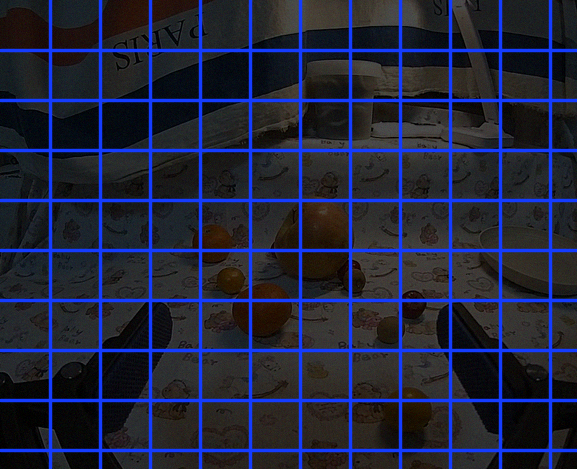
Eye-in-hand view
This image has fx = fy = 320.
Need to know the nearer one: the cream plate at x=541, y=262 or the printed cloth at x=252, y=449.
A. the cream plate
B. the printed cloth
B.
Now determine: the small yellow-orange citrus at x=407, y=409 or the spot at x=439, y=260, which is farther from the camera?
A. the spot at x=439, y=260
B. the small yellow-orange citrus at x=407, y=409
A.
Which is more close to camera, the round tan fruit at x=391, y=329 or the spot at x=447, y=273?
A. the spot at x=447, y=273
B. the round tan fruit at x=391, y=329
B.
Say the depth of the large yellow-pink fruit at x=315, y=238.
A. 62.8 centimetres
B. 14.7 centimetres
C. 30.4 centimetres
C.
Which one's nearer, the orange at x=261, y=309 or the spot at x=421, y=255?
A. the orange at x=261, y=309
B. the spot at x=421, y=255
A.
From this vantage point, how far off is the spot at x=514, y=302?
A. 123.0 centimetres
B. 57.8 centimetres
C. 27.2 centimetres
C.
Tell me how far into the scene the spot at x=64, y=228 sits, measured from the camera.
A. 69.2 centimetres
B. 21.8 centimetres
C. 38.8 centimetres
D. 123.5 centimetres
C.
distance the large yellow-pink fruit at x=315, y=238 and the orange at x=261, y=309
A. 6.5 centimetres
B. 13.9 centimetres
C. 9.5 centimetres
C.
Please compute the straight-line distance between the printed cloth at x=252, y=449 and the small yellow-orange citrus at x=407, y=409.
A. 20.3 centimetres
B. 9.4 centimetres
B.
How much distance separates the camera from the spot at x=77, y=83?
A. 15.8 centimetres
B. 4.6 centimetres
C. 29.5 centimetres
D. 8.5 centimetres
C.
